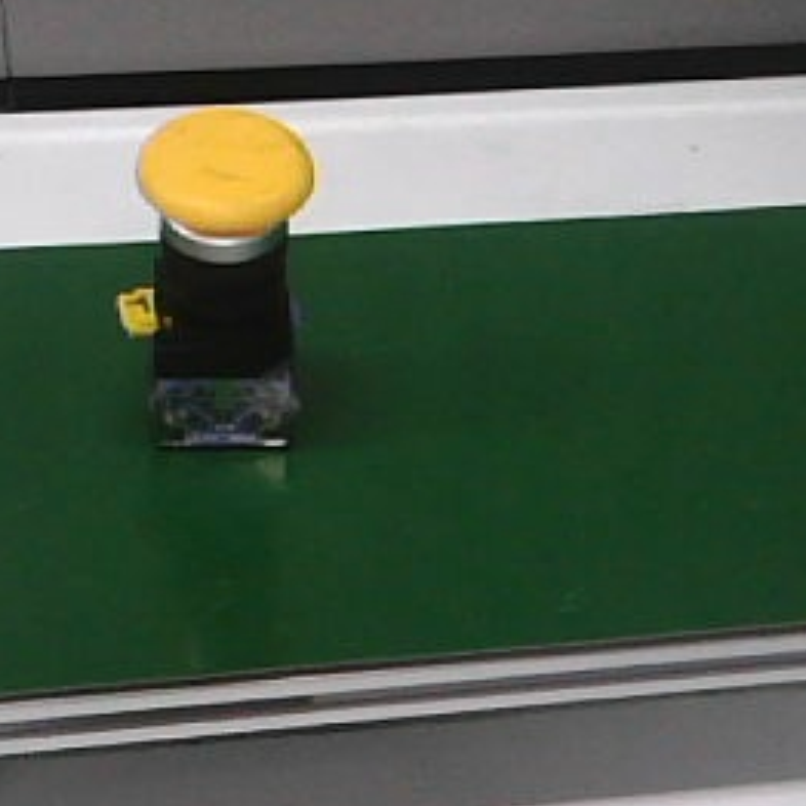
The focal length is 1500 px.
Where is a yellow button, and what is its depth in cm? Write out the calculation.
Pixel: (223, 170)
Edges: (139, 172), (312, 172)
Size in pixels = 312 − 139 = 173 px
Real size ≈ 3.7 cm
Distance from the camera = focal length × real size / size in pixels = 1500 × 3.7 / 173 = 32.1 cm
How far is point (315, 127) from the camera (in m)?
0.576
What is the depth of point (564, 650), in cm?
34.2
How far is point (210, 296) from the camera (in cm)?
34.0
